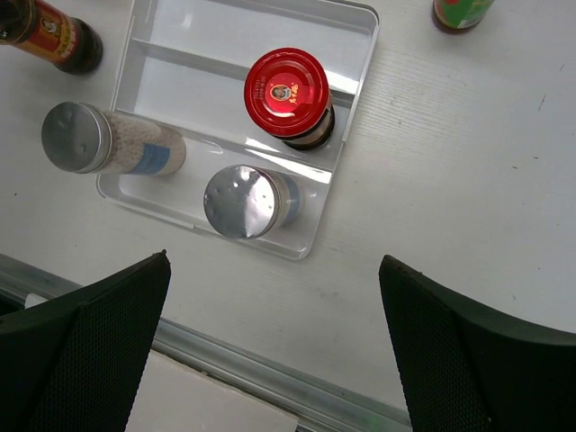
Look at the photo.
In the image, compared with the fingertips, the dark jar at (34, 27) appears higher.
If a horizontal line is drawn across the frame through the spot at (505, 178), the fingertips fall below it.
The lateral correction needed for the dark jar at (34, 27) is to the left.
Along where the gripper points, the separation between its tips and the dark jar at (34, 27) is 0.296 m.
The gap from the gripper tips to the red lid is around 0.165 m.
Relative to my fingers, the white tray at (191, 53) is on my left.
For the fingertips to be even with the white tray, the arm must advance 0.326 m.
